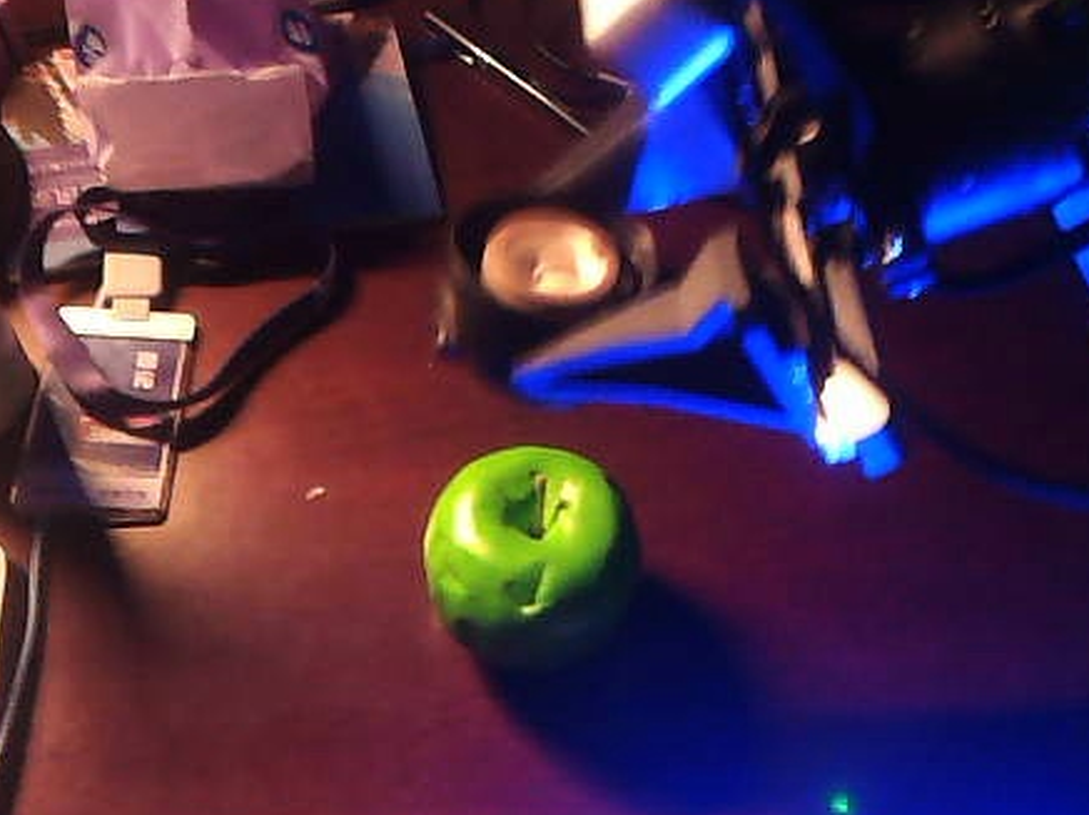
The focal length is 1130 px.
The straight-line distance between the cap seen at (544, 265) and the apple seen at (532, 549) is 11.3 centimetres.
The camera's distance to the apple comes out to 39.5 centimetres.
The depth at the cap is 32.8 centimetres.
